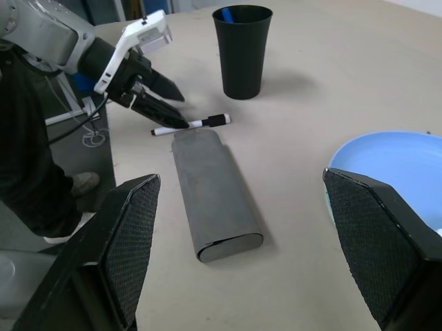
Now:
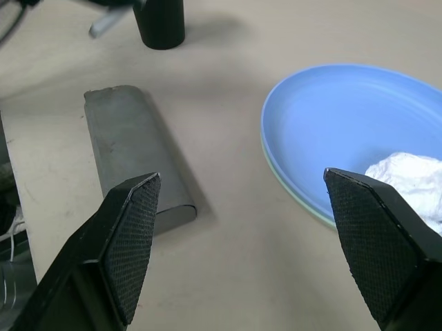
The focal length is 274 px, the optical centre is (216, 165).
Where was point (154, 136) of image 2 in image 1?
[230, 175]
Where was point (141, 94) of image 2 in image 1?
[221, 138]
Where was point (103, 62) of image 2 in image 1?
[190, 107]
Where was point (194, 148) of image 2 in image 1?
[262, 189]
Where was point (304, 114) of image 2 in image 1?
[366, 171]
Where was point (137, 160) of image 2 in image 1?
[216, 194]
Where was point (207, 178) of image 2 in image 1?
[271, 217]
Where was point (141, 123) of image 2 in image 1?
[220, 163]
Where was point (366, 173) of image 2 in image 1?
hidden
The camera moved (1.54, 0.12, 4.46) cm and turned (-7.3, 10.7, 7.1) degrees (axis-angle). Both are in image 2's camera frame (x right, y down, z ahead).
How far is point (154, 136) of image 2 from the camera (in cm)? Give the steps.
Match in image 1: (230, 175)
Lens distortion: small
Corrected for the turn = (230, 175) rotated by (7.3, -10.7, -7.1) degrees = (178, 141)
Shift in x = 178 - 154 = 24 px
Pixels from centre = 178 - 216 = -38 px
Depth = (focal length * move right - pixels from centre * move ahead) / shift = (274 * 1.54 - (-38) * 4.46) / 24 = (421.96 - (-169.48)) / 24 = 591.44 / 24 = 24.6 cm
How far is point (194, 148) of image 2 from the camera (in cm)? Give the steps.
Match in image 1: (262, 189)
Lens distortion: small
Corrected for the turn = (262, 189) rotated by (7.3, -10.7, -7.1) degrees = (211, 151)
Shift in x = 211 - 194 = 17 px
Pixels from centre = 211 - 216 = -5 px
Depth = (focal length * move right - pixels from centre * move ahead) / shift = (274 * 1.54 - (-5) * 4.46) / 17 = (421.96 - (-22.3)) / 17 = 444.26 / 17 = 26.1 cm
